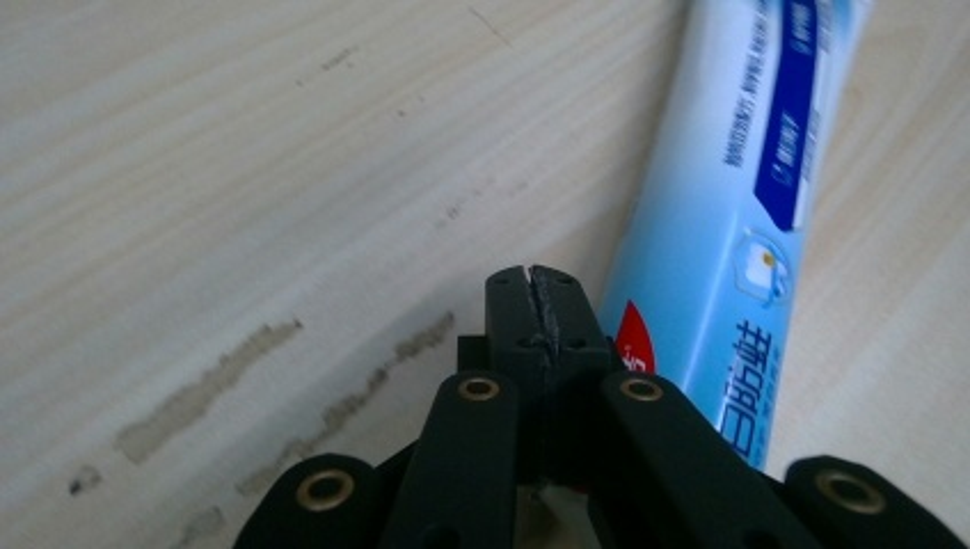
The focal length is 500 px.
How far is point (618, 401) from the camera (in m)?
0.068
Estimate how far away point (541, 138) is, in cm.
14.2
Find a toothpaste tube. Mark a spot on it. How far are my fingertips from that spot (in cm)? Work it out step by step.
Where the fingertips would meet: pixel (527, 307), depth: about 11.4 cm
Toothpaste tube: pixel (696, 312), depth: about 11.0 cm
Ahead = object depth - fingertip depth = 11.0 - 11.4 = -0.4 cm
Right of the fingertips: about 3.8 cm
Down from the fingertips: about 0.1 cm
Total distance = sqrt(ahead^2 + right^2 + down^2) = sqrt((-0.4)^2 + 3.8^2 + 0.1^2) = 3.8 cm
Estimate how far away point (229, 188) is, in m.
0.129
